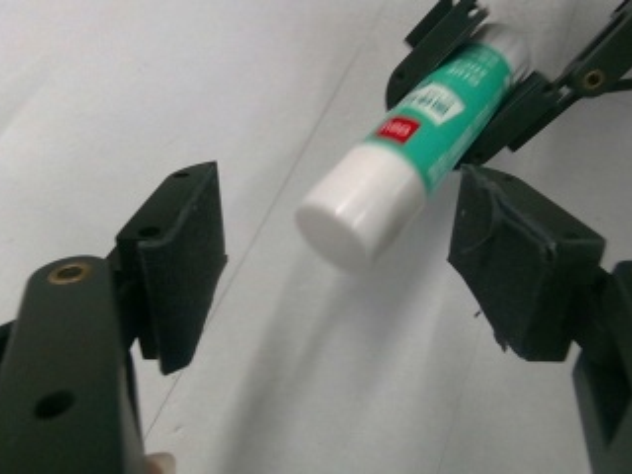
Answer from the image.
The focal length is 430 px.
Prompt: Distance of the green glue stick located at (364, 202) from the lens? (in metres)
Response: 0.107 metres

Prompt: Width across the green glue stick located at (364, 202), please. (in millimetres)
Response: 23 millimetres

